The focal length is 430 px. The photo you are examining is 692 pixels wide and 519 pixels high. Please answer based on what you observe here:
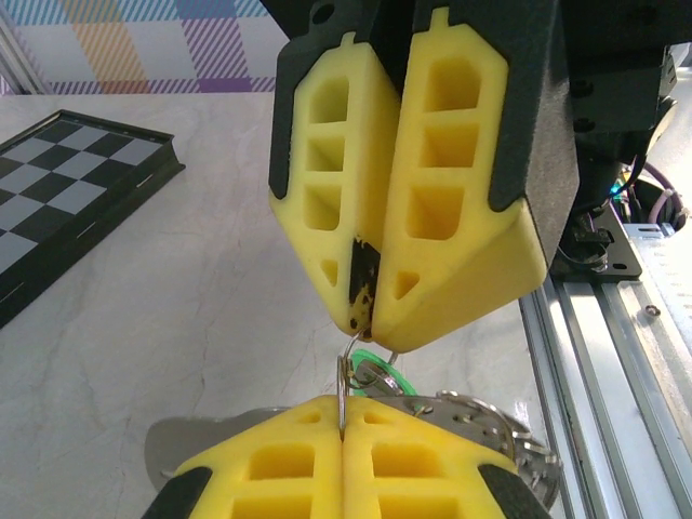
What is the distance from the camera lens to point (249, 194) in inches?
17.80

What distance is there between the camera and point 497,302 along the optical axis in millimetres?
91

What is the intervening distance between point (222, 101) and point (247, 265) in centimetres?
32.7

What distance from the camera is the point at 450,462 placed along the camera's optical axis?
2.56 inches

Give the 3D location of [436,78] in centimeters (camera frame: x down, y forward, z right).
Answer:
(-3.6, 8.2, 1.9)

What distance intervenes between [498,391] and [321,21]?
0.866 feet

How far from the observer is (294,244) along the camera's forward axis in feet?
0.320

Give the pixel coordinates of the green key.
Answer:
[375,374]

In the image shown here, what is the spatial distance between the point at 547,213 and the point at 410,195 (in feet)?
0.089

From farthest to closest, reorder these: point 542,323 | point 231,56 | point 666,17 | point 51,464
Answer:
point 231,56 → point 542,323 → point 51,464 → point 666,17

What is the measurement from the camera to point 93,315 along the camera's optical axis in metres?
0.353

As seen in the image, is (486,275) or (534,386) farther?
(534,386)

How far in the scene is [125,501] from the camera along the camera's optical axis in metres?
0.256

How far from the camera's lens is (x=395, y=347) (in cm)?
9.1

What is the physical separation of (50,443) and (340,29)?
0.322 m

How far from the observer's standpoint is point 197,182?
1.550 feet

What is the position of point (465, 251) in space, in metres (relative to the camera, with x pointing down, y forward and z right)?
(-0.002, 0.075, 0.022)

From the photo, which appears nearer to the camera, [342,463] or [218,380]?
[342,463]
